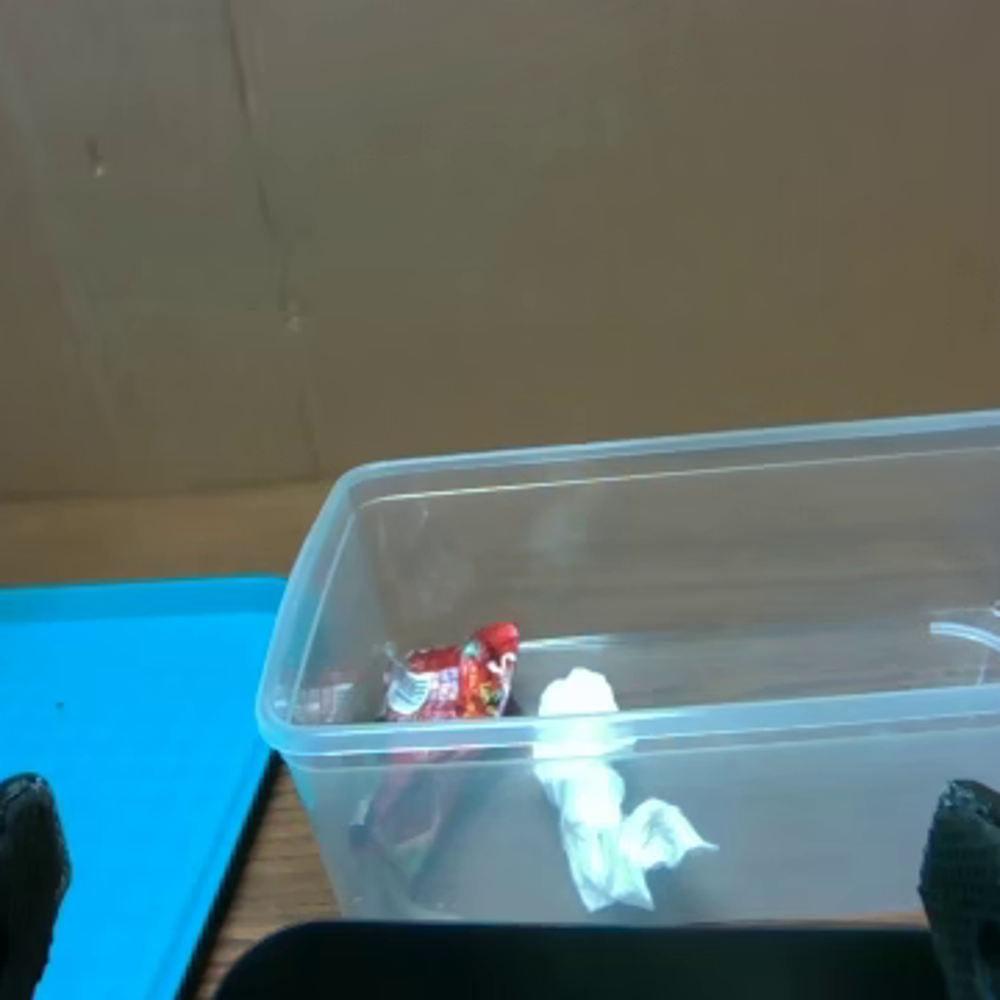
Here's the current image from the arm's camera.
### I want to know the distance between the gripper fingertips and the teal tray at (81, 684). I need it in centimetres. Leave out the unit.
40.9

### I want to know the distance between the gripper fingertips and the white tissue scrap at (618, 845). I need it in centimetres. Leave out the unit.
20.3

